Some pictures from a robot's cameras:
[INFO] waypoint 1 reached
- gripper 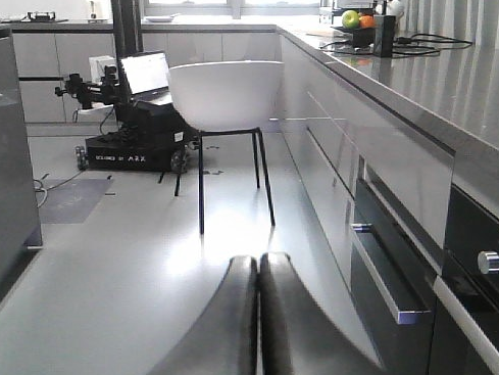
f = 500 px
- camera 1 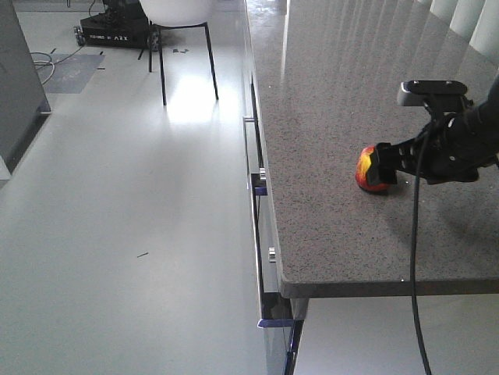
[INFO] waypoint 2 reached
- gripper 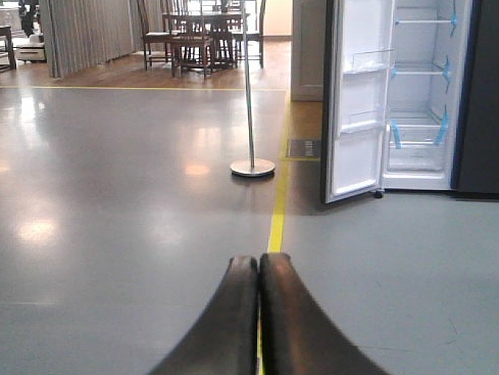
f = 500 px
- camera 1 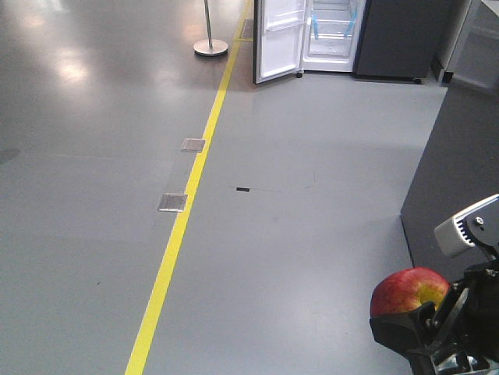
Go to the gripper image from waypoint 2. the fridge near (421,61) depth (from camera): 9.5 ft
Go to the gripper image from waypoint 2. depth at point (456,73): 8.1 ft
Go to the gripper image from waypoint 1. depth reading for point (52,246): 7.5 ft
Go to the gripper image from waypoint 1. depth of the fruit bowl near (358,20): 7.0 ft
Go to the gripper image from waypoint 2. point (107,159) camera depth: 11.0 ft
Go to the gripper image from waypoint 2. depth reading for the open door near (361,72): 7.3 ft
